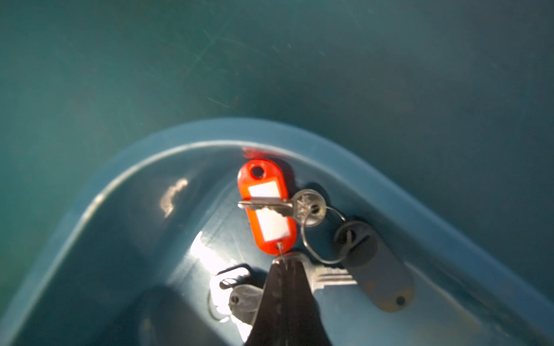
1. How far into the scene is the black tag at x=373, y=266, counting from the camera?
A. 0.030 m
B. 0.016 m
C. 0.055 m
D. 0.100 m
D
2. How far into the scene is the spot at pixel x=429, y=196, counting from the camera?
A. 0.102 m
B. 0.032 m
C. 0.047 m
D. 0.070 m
A
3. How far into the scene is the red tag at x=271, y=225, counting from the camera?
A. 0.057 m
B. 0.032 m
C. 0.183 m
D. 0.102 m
D
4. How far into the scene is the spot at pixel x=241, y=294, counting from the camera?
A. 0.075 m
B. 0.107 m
B
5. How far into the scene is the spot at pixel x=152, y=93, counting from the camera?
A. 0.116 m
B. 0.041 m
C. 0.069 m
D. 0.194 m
A
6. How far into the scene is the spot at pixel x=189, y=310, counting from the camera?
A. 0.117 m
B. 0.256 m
A
